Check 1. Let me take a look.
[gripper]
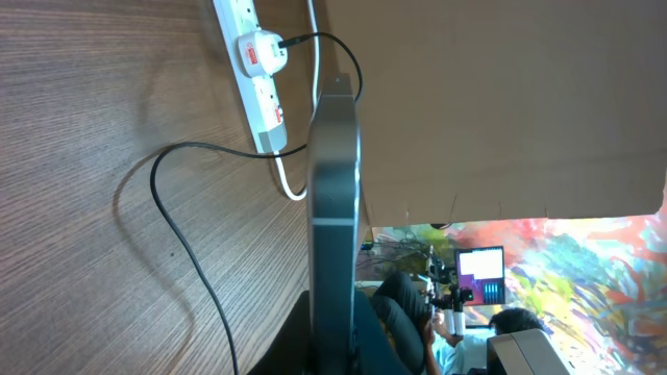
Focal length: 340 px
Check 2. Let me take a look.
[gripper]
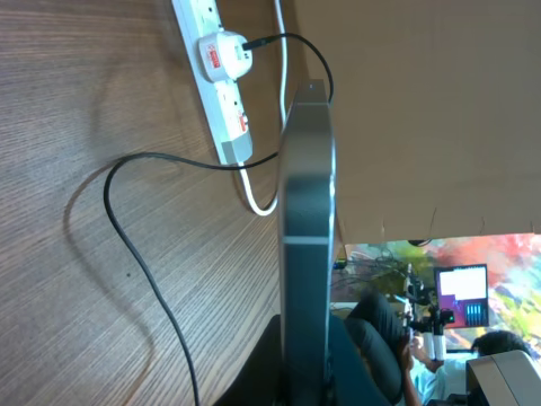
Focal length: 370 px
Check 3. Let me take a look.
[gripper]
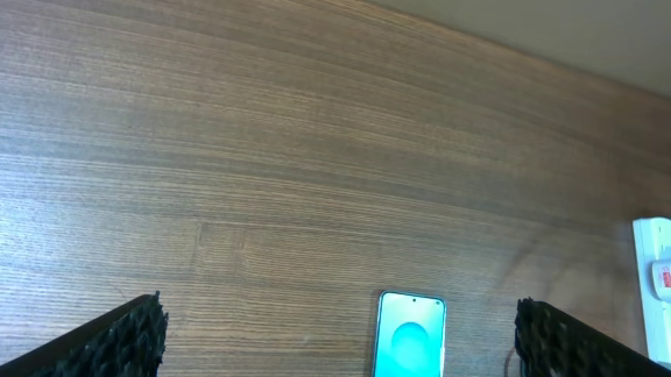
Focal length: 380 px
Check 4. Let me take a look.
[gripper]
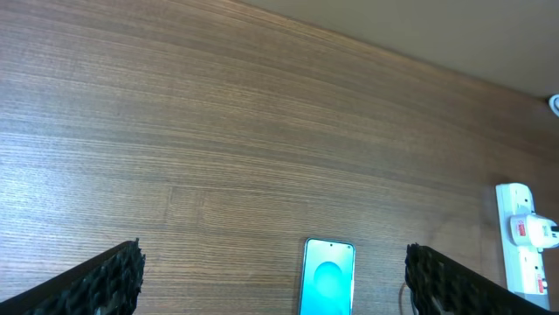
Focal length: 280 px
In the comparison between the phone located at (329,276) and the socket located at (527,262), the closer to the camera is the phone.
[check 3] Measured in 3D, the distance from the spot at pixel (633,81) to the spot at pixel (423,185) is 42.6 cm.
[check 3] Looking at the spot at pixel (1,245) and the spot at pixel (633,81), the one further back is the spot at pixel (633,81).
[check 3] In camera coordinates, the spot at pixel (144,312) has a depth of 8.8 cm.
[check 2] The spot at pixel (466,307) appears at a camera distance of 215.0 cm.
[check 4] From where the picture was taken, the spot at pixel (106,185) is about 31.0 cm away.
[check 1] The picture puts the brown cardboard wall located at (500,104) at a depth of 72.2 cm.
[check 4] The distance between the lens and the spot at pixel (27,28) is 32.5 cm.
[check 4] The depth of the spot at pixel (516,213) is 47.3 cm.
